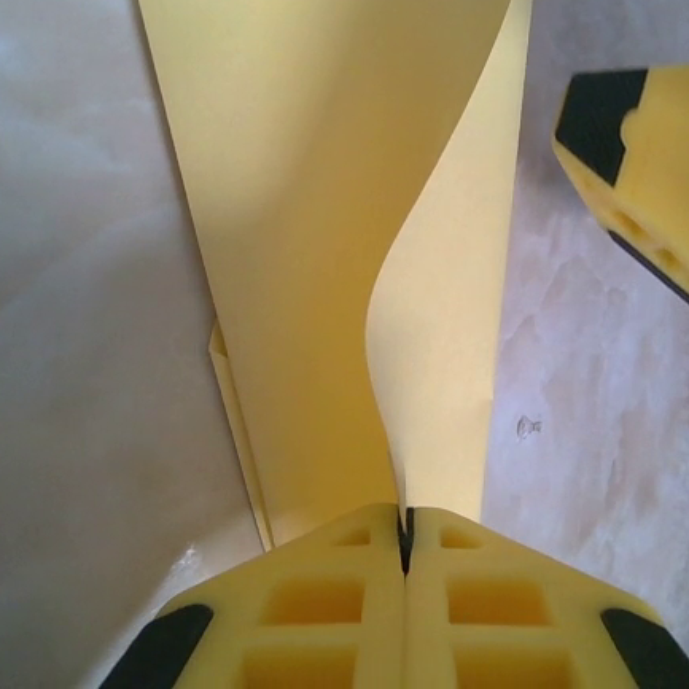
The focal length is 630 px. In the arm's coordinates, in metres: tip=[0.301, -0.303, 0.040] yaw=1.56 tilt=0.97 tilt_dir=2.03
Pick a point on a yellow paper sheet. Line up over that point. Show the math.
Yellow paper sheet: pixel (322, 53)
Going straight down, the gripper lands at: (320, 511)
Offset right in the picture ≈ 0.000 m
Offset up in the picture ≈ 0.075 m
Picture right, in the arm's axes = (cos(yaw), sin(yaw)) = (cos(1.56), sin(1.56)) = (0.011, 1.000)
Picture up, in the arm's axes = (-sin(yaw), cos(yaw)) = (-1.000, 0.011)
Move = offset right × picture right + offset up × picture up = 0.000 × (0.011, 1.000) + 0.075 × (-1.000, 0.011) = (-0.075, 0.001) m
Goal = tip + move = (0.301, -0.303) + (-0.075, 0.001) = (0.226, -0.302) m
Length of the move = √((-0.075)² + 0.001²) = 0.075 m
Lined up to begin with (within 0.02 m)? 0.075 ≥ 0.02, so no
